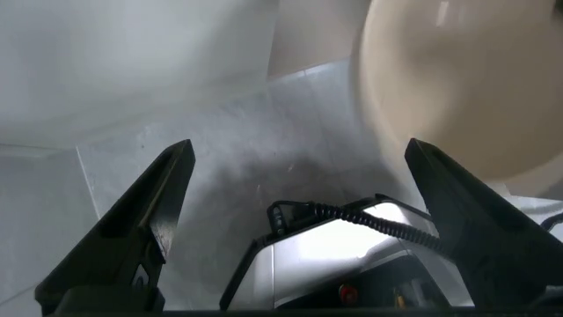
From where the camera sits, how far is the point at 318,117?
66.3 cm

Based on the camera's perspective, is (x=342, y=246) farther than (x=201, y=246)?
No

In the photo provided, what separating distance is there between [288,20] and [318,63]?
0.310 ft

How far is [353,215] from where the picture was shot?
0.44 meters

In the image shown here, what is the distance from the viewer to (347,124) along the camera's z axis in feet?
2.21

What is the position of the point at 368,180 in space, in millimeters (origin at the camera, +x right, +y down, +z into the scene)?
(211, 46, 686)

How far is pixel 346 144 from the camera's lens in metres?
0.68

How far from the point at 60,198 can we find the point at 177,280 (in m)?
0.28

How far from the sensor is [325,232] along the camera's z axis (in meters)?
0.44

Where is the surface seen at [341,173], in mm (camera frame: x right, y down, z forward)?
(145, 29, 676)

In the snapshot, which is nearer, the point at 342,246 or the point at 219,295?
the point at 342,246

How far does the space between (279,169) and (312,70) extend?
24.0 cm

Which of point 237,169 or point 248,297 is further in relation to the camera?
point 237,169

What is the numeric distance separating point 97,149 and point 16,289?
0.940 feet

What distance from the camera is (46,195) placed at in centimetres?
48.1

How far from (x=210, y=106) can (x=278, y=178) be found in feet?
0.71

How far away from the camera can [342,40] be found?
547 mm

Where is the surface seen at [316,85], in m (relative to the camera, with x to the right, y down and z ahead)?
(0.084, -0.173, 0.661)

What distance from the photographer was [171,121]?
24.26 inches

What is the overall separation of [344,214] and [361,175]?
0.26 metres

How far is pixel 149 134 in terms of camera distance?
611 millimetres
